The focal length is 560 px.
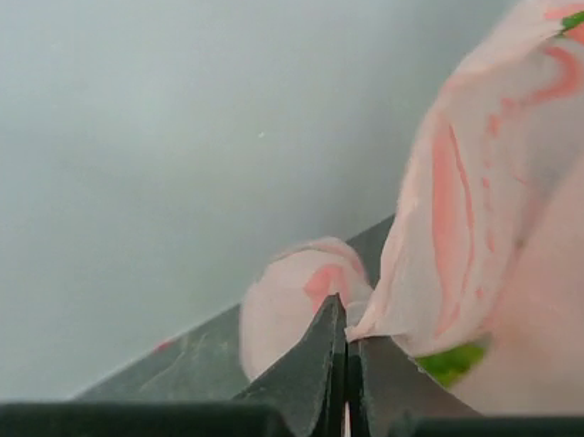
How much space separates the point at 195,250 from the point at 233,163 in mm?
107

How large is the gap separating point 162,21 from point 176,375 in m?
0.370

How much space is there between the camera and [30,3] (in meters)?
0.364

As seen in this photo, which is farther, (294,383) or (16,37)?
(16,37)

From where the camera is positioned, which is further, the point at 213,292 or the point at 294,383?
the point at 213,292

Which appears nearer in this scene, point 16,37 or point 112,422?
point 112,422

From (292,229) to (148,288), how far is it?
15.9cm

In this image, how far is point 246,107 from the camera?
47.8cm

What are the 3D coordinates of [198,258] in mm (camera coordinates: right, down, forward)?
(-94, 41, 579)

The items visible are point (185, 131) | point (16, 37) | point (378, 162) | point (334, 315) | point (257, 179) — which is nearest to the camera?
point (334, 315)

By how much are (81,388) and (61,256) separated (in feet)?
0.672

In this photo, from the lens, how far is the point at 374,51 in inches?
19.40

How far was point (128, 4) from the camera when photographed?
1.270 ft

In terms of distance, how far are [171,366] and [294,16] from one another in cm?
38.8

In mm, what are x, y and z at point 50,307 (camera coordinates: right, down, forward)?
(-223, 83, 541)

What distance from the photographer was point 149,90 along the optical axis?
43.4cm

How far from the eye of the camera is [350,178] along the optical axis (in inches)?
23.30

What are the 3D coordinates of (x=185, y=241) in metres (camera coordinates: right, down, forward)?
(-0.102, 0.023, 0.556)

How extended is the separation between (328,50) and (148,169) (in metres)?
0.181

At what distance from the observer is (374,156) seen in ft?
1.916

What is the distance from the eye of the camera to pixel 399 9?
1.550 feet

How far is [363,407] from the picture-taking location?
0.076 m

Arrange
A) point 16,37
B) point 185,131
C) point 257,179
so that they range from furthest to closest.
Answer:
1. point 257,179
2. point 185,131
3. point 16,37
